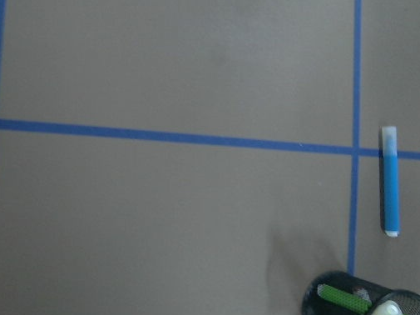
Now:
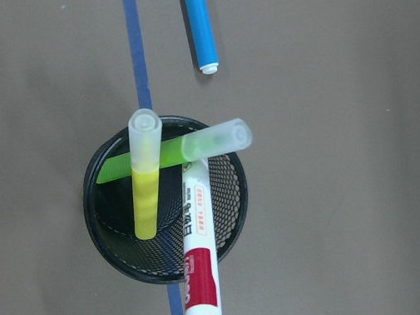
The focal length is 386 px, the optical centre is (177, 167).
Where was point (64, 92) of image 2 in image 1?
[309, 234]
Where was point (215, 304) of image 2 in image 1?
out of view
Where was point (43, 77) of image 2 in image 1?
[300, 223]
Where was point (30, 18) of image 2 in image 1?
[300, 187]
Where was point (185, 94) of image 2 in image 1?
[373, 245]
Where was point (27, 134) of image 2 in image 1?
[284, 257]
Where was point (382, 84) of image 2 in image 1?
out of view
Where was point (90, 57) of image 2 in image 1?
[326, 215]
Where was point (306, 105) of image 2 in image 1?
out of view
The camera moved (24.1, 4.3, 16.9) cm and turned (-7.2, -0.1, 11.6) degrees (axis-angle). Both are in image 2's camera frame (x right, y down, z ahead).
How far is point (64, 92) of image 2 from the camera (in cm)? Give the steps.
In image 1: (309, 234)
Lens distortion: small
With the camera's turn undone = (309, 234) rotated by (7.2, 0.1, -11.6) degrees = (314, 158)
Shift in x = 314 − 64 = 250 px
Pixels from centre = 314 − 177 = 137 px
Depth = (focal length × move right − pixels from centre × move ahead) ÷ shift = (386 × 24.1 − 137 × 16.9) ÷ 250 = (9302.6 − 2315.3) ÷ 250 = 6987.3 ÷ 250 = 27.9 cm
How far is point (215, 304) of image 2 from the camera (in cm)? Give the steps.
In image 1: out of view, so can't triangulate
Estimated depth ≈ 15.5 cm
